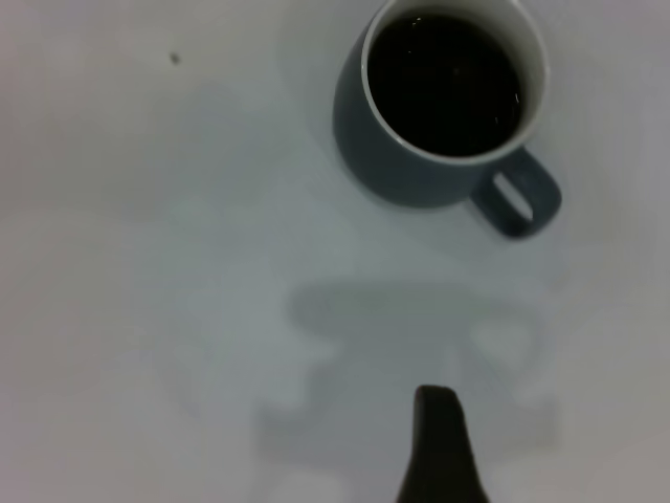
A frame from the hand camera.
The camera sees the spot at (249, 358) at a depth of 0.342 meters.
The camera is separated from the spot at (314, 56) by 0.363 meters.
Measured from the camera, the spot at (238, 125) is 0.355 meters away.
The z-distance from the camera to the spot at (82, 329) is 0.335 meters.
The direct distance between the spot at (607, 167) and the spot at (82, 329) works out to 0.306 meters.
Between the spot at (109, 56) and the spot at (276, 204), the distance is 0.123 meters.
